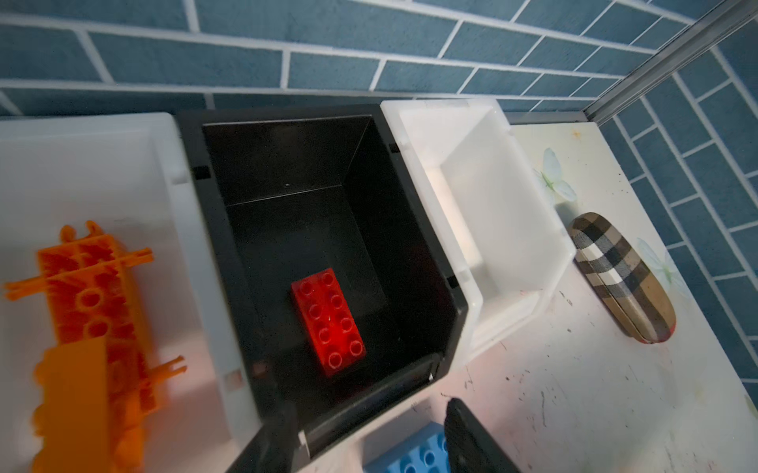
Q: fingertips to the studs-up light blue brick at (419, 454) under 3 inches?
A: Nope
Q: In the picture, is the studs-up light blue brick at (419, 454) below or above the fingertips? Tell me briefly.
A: The studs-up light blue brick at (419, 454) appears below the fingertips in the picture.
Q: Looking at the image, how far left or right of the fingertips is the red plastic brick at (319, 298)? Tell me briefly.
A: Maybe 1.4 inches left.
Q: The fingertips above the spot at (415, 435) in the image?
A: Yep.
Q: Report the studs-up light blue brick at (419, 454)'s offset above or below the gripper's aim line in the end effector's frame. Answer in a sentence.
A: You'd move 4.2 inches down.
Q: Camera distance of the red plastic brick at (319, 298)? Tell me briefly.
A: Depth: 7.3 inches.
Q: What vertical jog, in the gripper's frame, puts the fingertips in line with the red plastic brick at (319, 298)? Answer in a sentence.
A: Go 0.9 inches down.
